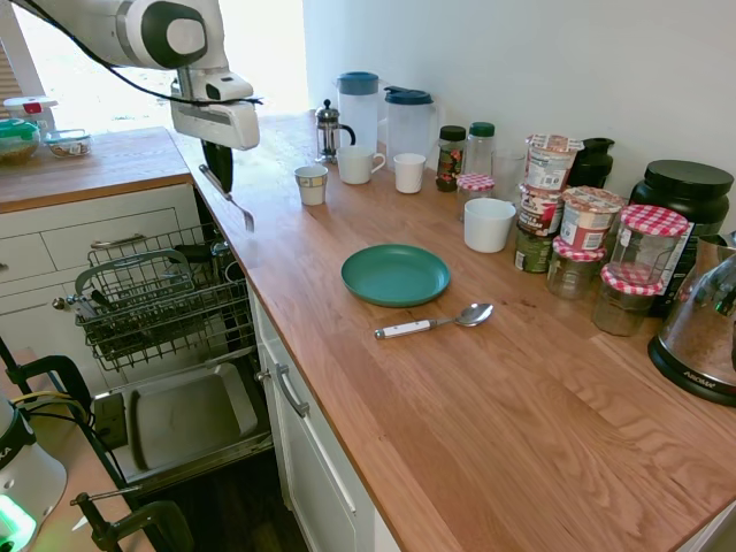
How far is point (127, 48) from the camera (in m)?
0.621
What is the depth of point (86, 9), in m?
0.626
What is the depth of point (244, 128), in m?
0.728
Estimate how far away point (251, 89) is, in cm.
72.9
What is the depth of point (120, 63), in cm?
66.6
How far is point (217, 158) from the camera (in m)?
0.811
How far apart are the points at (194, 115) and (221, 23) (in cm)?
16.1
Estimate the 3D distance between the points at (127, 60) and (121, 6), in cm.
6.9
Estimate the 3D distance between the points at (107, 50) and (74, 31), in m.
0.046
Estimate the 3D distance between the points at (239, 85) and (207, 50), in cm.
6.7
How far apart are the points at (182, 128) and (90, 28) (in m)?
0.216
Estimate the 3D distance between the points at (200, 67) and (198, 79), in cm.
2.7
